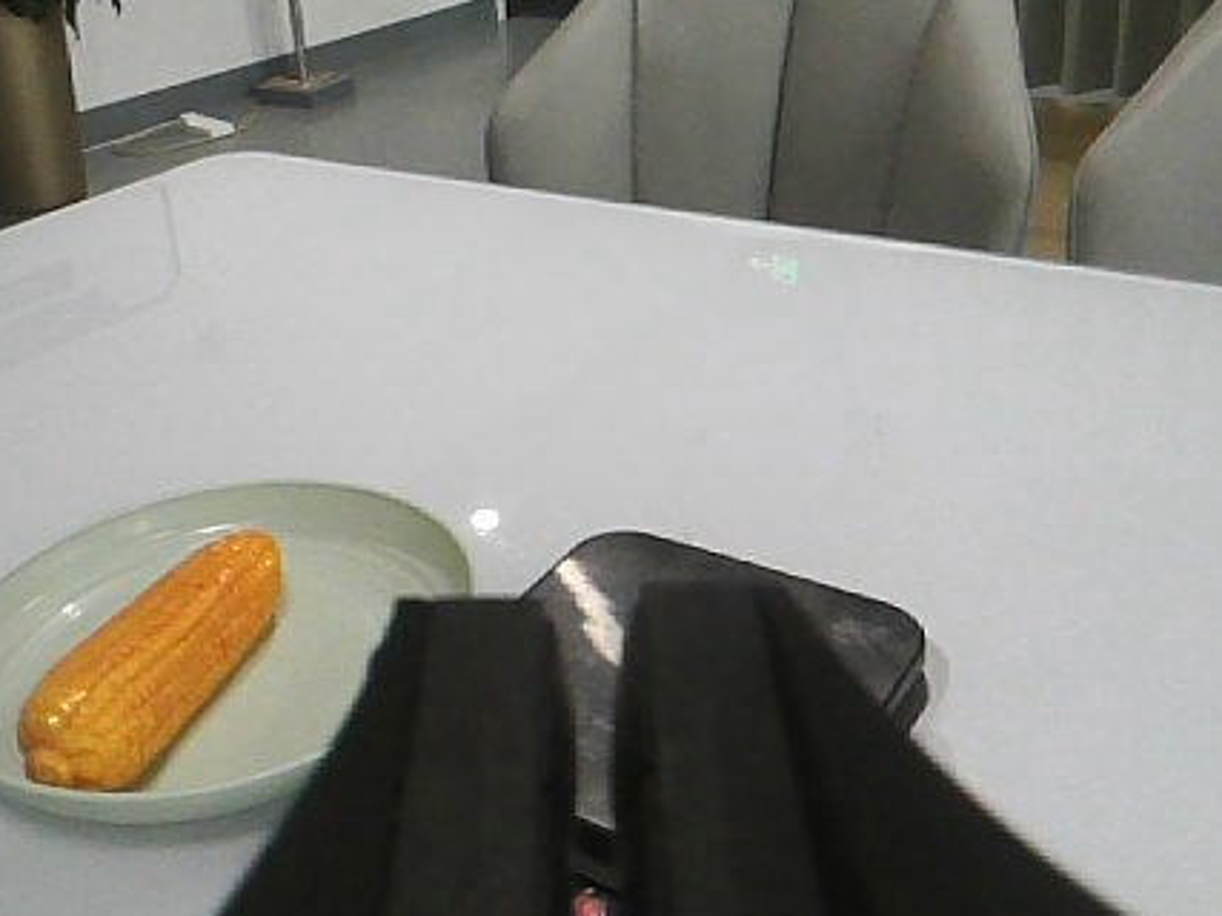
The corn near (121,697) is roughly 4.4 centimeters across.
The real-world distance between the plate near (362,553) and the corn near (121,697) is approximately 14.3 centimeters.
Between the corn near (121,697) and the plate near (362,553), the one that lies farther from the camera is the plate.
